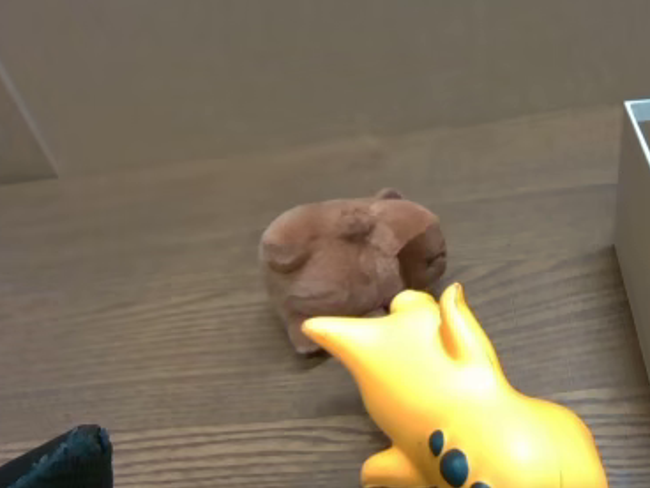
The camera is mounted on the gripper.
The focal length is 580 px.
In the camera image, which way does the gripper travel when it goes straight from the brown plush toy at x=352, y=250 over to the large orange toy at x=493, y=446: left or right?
Right.
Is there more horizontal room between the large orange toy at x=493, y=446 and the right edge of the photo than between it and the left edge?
No.
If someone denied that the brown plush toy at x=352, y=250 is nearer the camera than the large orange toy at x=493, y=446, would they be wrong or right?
Right.
